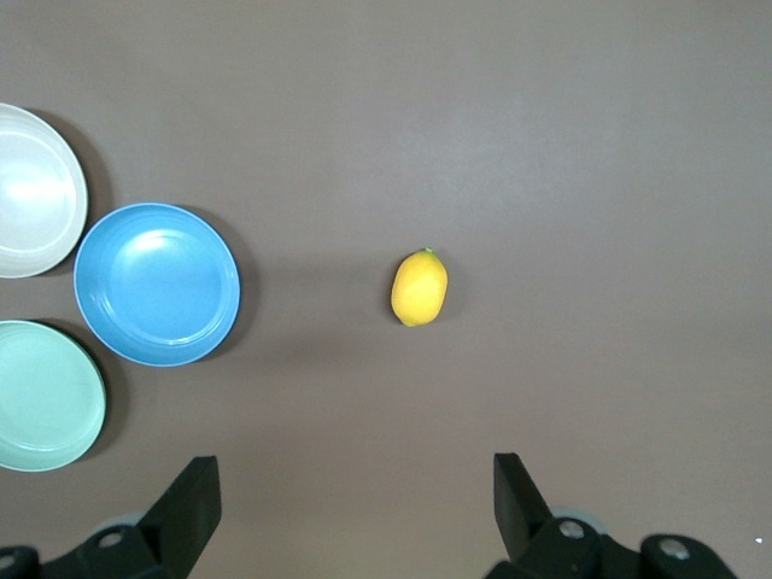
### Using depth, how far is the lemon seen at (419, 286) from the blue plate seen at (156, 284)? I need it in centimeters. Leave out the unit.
32.7

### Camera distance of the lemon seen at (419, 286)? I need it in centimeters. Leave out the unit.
49.9

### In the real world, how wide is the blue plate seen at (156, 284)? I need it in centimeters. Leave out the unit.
19.9

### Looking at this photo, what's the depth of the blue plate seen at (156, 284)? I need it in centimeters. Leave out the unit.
57.2

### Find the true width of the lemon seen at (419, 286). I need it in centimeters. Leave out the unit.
6.3

